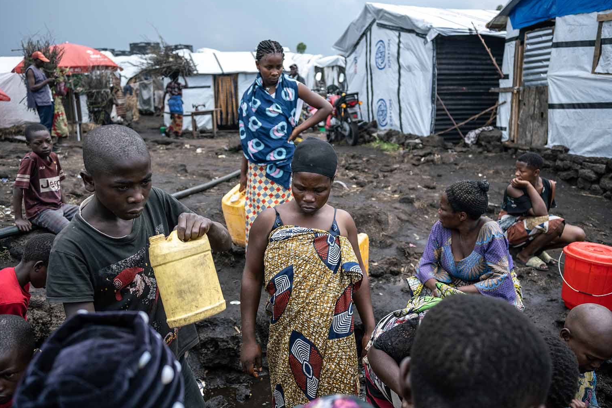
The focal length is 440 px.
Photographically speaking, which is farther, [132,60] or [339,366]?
[132,60]

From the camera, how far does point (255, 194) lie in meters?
3.60

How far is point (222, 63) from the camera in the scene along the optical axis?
1626 cm

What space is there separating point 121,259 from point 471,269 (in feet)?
6.40

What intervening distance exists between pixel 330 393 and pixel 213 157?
8946 mm

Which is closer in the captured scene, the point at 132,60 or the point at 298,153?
the point at 298,153

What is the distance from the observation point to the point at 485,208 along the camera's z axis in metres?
2.50

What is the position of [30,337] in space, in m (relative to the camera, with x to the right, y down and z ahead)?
(-1.11, 0.54, 1.74)

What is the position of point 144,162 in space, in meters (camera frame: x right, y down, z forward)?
(-0.54, -0.14, 1.45)

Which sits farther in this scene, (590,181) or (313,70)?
(313,70)

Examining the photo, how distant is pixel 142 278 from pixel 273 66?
7.51 ft

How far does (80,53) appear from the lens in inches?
503

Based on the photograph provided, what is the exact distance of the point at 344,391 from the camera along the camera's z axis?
1805 millimetres

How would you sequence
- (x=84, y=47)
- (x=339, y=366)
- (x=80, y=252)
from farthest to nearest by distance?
(x=84, y=47), (x=339, y=366), (x=80, y=252)

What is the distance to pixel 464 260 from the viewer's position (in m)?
2.61

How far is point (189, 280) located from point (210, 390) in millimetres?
1887

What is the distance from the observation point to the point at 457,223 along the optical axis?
8.50ft

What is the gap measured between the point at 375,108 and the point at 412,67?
6.49 ft

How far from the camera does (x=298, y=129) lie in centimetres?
373

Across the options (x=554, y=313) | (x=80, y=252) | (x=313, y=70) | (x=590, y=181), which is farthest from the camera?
(x=313, y=70)

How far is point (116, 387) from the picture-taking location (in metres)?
0.65

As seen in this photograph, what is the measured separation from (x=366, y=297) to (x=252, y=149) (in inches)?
75.2

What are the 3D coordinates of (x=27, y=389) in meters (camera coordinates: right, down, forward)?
(-0.44, 0.29, 0.68)
